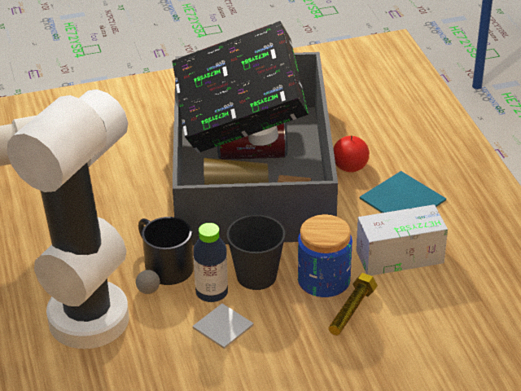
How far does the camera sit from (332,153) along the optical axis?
2.01 metres

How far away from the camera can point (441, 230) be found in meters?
1.94

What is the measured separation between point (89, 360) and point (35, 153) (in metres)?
0.36

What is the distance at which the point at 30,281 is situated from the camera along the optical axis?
1960mm

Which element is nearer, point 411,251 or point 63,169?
point 63,169

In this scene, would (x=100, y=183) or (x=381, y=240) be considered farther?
(x=100, y=183)

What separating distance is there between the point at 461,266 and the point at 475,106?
1.56m

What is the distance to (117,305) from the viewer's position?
186.6 centimetres

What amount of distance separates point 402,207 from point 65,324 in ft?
1.99

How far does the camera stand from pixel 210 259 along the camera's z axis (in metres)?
1.86

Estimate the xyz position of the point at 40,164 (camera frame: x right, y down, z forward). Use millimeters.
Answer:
(-291, -41, 1645)

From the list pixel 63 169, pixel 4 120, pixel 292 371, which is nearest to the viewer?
pixel 63 169

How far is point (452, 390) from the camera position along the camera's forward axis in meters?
1.77

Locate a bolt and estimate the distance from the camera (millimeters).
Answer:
(353,301), 1884 millimeters

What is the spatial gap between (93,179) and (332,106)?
0.48 m

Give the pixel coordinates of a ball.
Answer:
[147, 282]

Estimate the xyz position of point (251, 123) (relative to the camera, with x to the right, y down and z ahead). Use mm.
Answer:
(-14, -120, 2074)

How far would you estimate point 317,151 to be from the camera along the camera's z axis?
2.21m

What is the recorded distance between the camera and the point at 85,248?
1757mm
